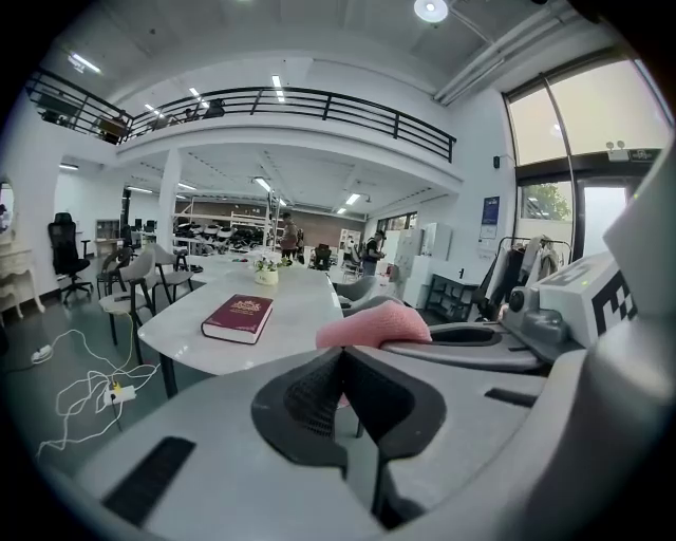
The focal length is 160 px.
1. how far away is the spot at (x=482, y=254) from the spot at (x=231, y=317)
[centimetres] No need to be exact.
311
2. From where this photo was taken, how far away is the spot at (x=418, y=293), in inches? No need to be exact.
111
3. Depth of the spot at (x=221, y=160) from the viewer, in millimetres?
2871
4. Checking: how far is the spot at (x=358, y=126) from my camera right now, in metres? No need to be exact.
2.27
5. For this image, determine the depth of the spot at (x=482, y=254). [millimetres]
2048
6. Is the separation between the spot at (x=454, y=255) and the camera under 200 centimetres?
No.
